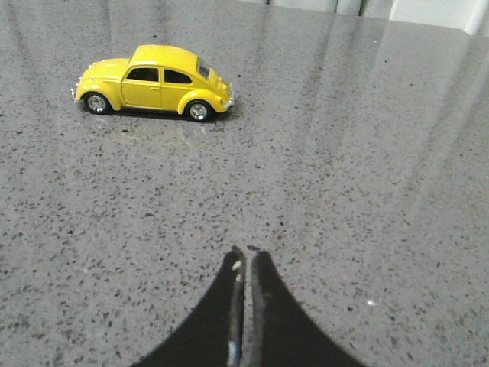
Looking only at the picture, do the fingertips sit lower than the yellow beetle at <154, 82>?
Yes
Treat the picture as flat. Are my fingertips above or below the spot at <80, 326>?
Above
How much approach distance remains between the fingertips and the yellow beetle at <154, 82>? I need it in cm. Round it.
16 centimetres
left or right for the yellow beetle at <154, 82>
Left
